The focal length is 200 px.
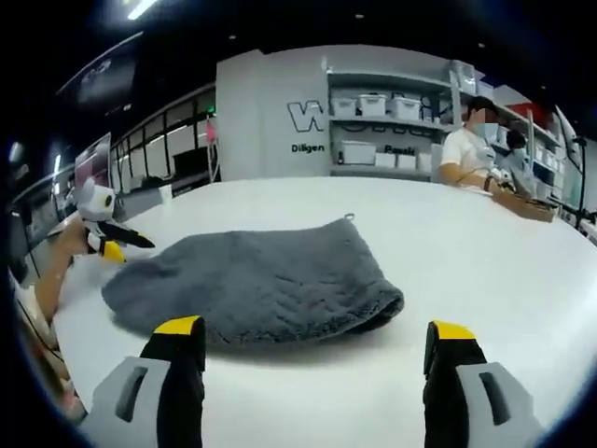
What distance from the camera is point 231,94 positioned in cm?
214.8

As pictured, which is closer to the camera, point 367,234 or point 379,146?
point 367,234

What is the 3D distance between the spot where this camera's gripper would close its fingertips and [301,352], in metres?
0.06

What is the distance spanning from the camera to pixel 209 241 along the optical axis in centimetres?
31.5

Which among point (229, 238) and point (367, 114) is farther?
point (367, 114)

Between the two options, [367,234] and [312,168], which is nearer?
[367,234]

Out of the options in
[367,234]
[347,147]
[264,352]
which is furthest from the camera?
[347,147]

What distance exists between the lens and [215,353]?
147mm

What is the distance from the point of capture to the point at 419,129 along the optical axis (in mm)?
2101

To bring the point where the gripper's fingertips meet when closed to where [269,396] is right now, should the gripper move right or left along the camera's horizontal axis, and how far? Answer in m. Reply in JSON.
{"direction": "left", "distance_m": 0.043}

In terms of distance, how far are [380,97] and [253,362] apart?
2.19 metres

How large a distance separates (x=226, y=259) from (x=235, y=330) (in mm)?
130

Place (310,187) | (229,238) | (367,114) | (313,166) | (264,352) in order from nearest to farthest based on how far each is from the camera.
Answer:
(264,352)
(229,238)
(310,187)
(367,114)
(313,166)

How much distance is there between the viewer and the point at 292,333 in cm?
15.4

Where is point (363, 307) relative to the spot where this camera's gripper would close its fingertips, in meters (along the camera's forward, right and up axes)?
(0.027, 0.034, -0.007)

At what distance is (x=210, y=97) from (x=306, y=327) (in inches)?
161.32

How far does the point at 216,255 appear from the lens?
279mm

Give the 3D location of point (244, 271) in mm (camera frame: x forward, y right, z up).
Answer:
(241, -82, -49)

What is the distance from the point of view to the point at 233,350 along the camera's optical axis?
0.15 meters

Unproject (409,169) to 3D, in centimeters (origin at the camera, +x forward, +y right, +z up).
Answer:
(198.5, 115.9, 73.3)

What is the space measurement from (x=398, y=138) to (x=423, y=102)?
699mm

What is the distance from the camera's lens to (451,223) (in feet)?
1.32

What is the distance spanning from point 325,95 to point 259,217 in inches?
98.39

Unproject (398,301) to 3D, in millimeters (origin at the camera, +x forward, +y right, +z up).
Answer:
(152, 78, -59)

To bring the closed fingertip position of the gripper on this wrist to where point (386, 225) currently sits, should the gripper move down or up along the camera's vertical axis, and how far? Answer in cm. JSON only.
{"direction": "up", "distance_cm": 7.2}

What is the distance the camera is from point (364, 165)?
2034 millimetres

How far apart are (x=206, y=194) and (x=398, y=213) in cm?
81.1
